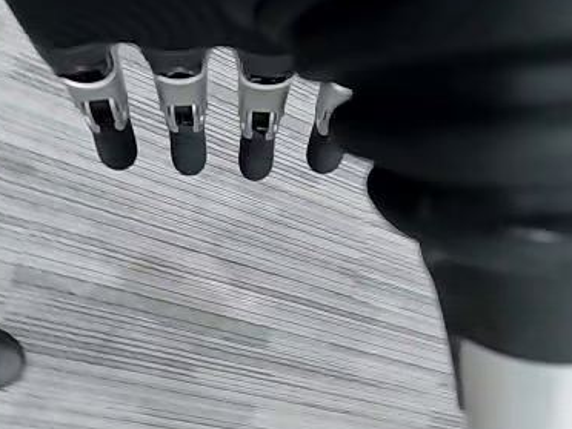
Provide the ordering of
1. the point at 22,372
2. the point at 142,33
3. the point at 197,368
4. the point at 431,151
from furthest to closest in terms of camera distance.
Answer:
the point at 197,368
the point at 22,372
the point at 142,33
the point at 431,151

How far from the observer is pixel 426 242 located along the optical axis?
0.081 m

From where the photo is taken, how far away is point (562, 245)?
0.072 metres

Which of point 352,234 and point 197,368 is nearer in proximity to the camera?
point 197,368

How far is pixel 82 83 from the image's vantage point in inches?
6.01

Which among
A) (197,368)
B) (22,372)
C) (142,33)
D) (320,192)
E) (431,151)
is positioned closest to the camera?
(431,151)

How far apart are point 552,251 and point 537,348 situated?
0.071 ft

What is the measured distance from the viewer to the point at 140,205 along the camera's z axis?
2.040 feet

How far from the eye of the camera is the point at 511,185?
0.226 ft

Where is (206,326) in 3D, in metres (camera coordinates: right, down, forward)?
(-0.111, 0.157, 0.658)

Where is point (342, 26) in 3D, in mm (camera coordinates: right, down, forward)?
(8, -27, 70)

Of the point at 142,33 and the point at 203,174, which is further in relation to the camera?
the point at 203,174

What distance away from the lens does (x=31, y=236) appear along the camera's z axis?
0.572 meters

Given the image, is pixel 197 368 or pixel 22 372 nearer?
pixel 22 372

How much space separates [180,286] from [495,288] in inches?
23.53

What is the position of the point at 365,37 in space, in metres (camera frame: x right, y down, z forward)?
(0.011, -0.025, 0.069)

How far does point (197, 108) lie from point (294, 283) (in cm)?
52.5

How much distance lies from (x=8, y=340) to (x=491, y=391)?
24.12 inches

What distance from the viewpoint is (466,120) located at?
0.220 ft

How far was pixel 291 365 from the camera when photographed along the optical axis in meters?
0.707

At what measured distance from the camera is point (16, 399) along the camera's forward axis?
22.39 inches

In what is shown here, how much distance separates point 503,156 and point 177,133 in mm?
181
